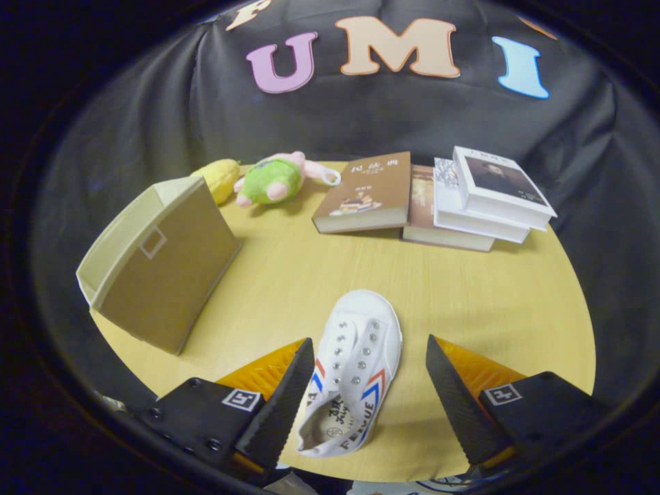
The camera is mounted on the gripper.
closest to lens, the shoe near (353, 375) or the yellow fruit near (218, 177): The shoe
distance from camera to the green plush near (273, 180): 43 cm
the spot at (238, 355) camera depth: 27 cm
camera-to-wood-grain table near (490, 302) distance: 26 cm
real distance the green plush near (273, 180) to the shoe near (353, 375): 41 cm
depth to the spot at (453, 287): 29 cm
